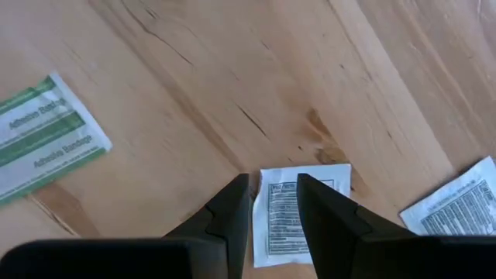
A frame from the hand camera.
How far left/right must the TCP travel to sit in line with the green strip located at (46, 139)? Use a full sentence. Lining my fingers up with the green strip located at (46, 139) takes a sideways move of 11.6 centimeters to the left.
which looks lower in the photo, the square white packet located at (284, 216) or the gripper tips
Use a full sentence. In the photo, the square white packet located at (284, 216) appears lower than the gripper tips.
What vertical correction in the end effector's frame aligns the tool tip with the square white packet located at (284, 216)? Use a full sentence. In the tool frame, the vertical correction needed to align with the square white packet located at (284, 216) is 3.9 centimeters down.
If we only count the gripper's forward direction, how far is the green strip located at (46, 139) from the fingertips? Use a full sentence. Only counting the approach direction, the green strip located at (46, 139) is forward of the fingertip plane by 2.3 centimeters.
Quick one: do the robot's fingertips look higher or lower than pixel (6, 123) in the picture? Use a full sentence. In the picture, the robot's fingertips appear lower than pixel (6, 123).
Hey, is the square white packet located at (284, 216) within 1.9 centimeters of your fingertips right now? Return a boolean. False
